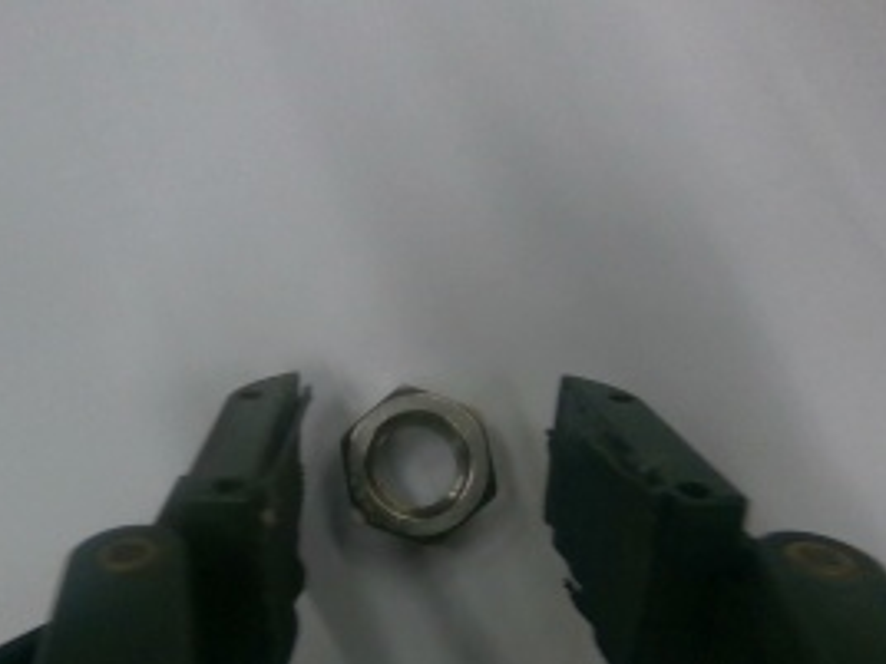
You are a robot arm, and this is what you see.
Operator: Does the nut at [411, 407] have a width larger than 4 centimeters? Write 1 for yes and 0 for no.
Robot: 0
